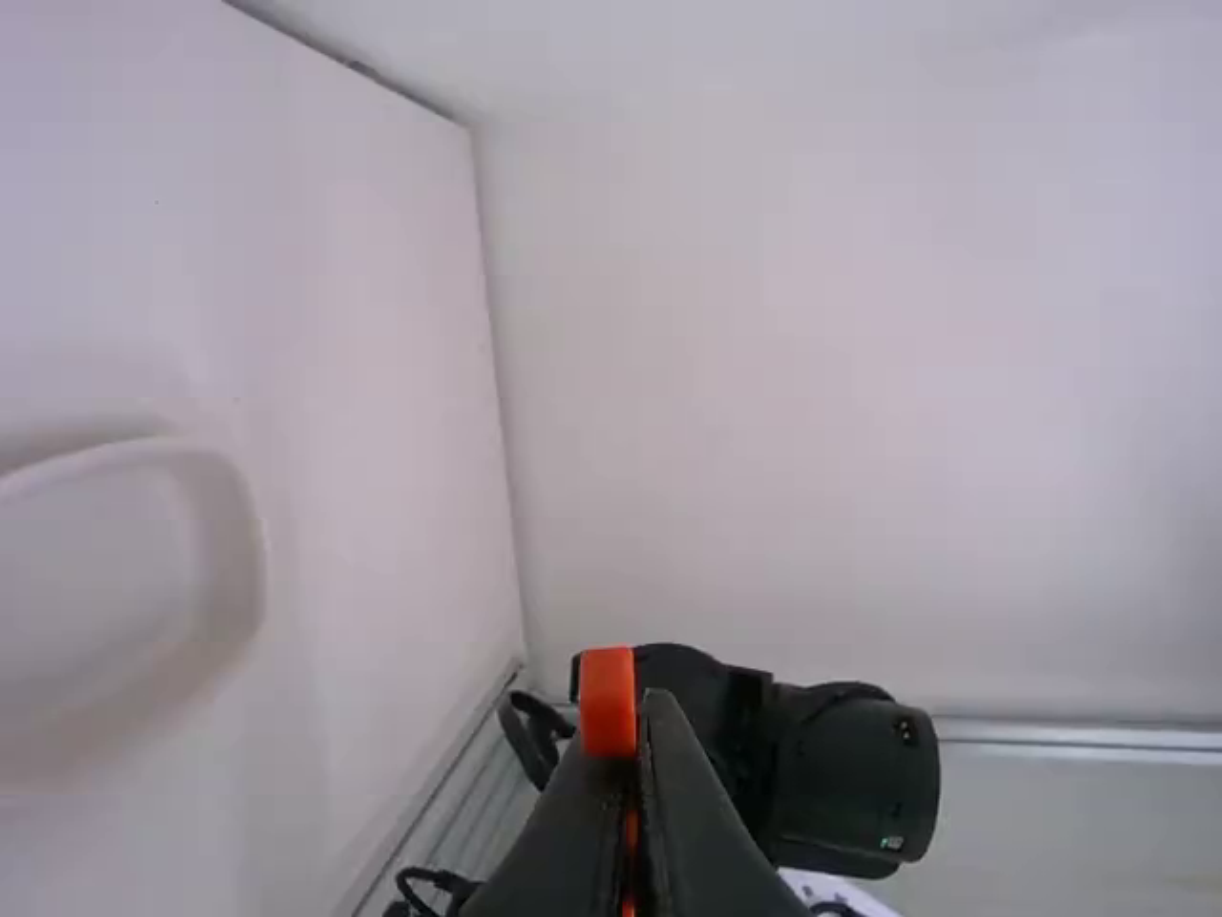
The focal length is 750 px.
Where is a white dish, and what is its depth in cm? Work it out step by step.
Position in the image: (128, 539)
Opposite edges: (131, 442), (131, 738)
Size in the image = 738 - 442 = 296 px
Physical size ≈ 14.8 cm
Distance = focal length · physical size / size in the image = 750 · 14.8 / 296 = 37.5 cm
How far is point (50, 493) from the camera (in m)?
0.36
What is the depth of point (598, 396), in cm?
96.1
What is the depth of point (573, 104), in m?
0.87
